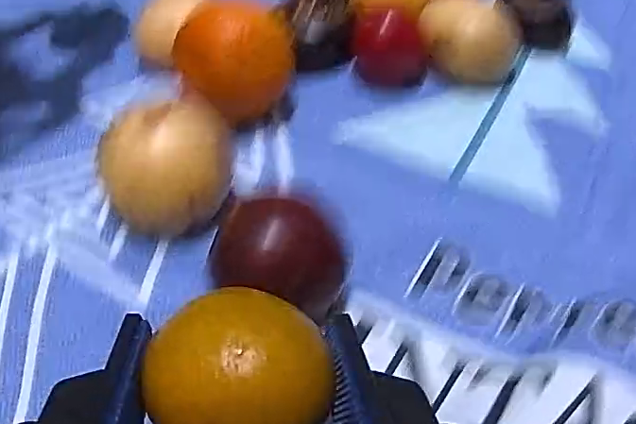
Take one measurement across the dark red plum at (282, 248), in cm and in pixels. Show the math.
Physical size ≈ 3.6 cm
Edge pixels: (219, 227), (347, 270)
Size in the image = √((347 - 219)² + (270 - 227)²) = 135 px
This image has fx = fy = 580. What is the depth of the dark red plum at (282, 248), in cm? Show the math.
Distance from the camera = focal length × physical size / size in the image = 580 × 3.6 / 135 = 15.5 cm
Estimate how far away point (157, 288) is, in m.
0.178
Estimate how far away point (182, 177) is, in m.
0.174
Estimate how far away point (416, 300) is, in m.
0.167
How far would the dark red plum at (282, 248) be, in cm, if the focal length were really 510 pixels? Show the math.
Distance from the camera = focal length × physical size / size in the image = 510 × 3.6 / 135 = 13.6 cm
